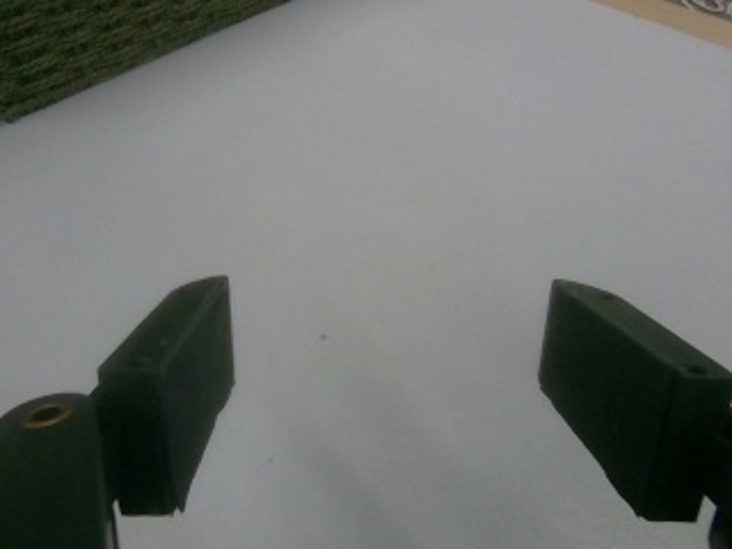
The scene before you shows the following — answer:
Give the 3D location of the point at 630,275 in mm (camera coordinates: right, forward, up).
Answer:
(121, 234, -1)

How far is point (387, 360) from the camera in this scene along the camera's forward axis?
0.669 feet

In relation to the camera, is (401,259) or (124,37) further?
(124,37)

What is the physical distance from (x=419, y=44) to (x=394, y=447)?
29.3cm

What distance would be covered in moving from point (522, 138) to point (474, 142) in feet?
0.096

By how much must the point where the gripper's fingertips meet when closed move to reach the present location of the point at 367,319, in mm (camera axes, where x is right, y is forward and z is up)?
(-3, 103, -13)

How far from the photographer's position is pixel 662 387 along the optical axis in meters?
0.072

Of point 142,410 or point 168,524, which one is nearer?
point 142,410

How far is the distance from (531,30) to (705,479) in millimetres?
376

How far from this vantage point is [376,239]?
9.63 inches

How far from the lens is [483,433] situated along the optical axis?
186 millimetres

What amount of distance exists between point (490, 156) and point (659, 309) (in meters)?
0.118

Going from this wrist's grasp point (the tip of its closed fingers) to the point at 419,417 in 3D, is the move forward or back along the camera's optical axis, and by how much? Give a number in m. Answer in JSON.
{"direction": "forward", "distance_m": 0.077}

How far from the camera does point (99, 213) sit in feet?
0.823

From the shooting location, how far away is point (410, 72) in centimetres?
33.8

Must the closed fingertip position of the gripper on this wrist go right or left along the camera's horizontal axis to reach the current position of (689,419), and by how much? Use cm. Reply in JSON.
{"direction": "right", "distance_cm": 4.2}

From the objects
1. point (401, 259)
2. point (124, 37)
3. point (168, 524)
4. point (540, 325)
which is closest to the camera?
point (168, 524)

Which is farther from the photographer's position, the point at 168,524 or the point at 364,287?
the point at 364,287

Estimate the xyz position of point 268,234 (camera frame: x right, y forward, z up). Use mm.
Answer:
(-48, 245, 20)

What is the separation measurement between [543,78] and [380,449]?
0.271m

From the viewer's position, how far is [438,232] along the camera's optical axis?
248 millimetres

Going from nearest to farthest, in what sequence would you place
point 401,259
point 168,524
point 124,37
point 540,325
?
point 168,524, point 540,325, point 401,259, point 124,37

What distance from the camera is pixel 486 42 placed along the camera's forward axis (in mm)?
364

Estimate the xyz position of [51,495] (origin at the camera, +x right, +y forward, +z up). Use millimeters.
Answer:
(-35, 53, -24)

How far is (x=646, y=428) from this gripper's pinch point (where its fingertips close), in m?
0.056

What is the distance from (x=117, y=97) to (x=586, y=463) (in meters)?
0.332

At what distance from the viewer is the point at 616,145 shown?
0.293 meters
